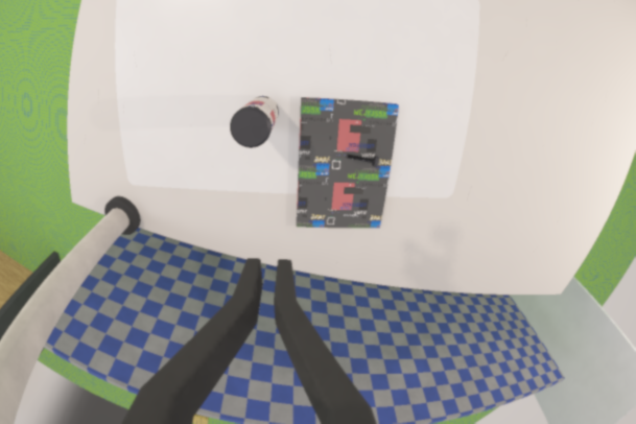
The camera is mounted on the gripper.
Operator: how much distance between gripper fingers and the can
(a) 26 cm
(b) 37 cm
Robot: (a)
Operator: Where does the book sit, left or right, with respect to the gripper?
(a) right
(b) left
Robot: (a)
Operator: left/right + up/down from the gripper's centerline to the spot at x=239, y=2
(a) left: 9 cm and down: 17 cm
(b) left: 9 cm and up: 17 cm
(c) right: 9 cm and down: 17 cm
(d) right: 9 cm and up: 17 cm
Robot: (b)
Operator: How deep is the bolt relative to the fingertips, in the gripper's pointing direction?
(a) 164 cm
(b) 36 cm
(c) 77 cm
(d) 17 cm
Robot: (b)
